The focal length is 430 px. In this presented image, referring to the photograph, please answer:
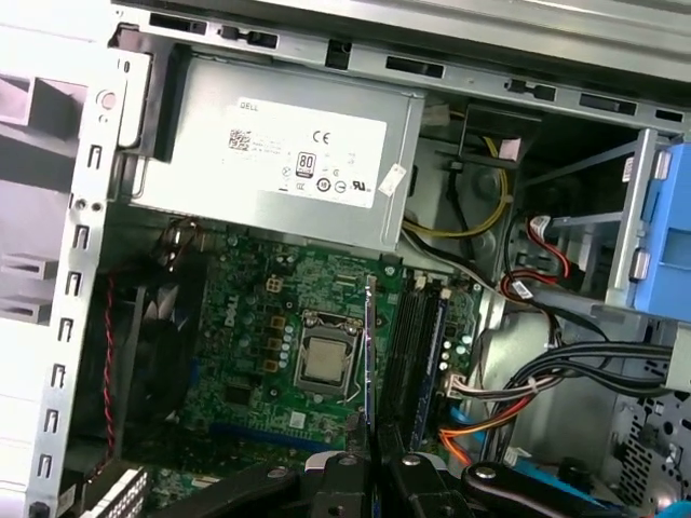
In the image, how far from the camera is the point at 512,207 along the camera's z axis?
352 millimetres

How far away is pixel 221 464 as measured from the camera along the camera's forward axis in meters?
0.30

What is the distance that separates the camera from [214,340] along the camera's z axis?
1.161 feet

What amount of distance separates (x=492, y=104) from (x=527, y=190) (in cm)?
16.5

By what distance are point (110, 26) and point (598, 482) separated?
0.46 metres

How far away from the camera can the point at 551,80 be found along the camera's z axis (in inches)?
7.71

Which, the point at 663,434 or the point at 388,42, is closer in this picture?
the point at 388,42

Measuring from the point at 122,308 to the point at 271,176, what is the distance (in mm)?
100

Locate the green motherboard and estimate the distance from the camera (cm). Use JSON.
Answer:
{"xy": [249, 325], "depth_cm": 35.5}

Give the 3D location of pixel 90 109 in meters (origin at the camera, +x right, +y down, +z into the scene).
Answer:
(-0.117, -0.072, 0.195)

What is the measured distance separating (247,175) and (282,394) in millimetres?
212

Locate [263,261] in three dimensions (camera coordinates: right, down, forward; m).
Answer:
(-0.066, -0.003, 0.353)

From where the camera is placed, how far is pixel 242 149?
8.21 inches

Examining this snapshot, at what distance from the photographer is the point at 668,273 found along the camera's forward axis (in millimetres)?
196

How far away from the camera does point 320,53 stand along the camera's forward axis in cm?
19.7

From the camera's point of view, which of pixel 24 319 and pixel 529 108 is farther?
pixel 24 319

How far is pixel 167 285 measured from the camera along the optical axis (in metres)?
0.25
